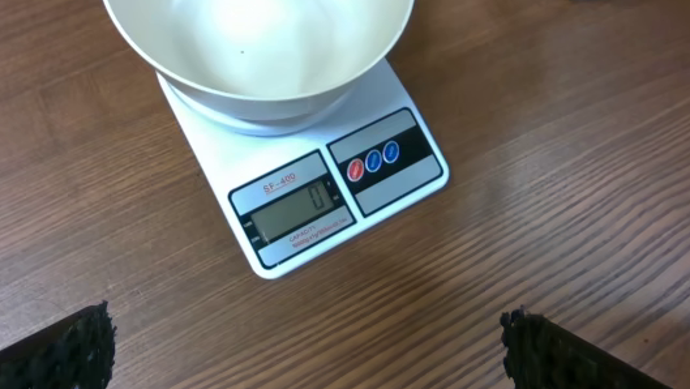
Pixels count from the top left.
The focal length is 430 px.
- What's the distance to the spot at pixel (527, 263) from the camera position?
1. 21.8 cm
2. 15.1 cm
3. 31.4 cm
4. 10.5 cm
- 3.
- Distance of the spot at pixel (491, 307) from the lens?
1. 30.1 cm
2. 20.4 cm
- 1.
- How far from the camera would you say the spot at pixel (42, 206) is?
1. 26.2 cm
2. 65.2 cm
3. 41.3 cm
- 1.
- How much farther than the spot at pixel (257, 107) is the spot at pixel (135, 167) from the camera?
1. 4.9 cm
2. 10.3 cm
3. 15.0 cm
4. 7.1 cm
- 4.
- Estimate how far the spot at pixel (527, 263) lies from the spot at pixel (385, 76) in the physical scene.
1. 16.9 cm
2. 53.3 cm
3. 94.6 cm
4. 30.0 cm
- 1.
